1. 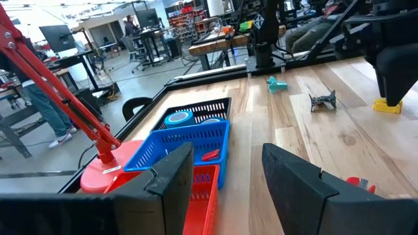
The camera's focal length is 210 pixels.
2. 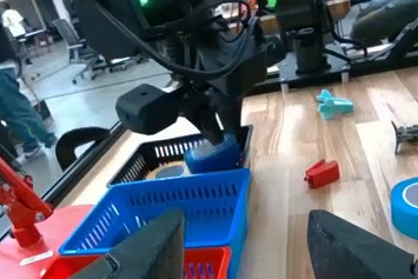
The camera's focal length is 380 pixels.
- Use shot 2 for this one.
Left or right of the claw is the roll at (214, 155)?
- Left.
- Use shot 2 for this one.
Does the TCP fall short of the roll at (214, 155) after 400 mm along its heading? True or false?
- False.
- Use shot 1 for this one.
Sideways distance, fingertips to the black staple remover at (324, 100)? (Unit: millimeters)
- 227 mm right.
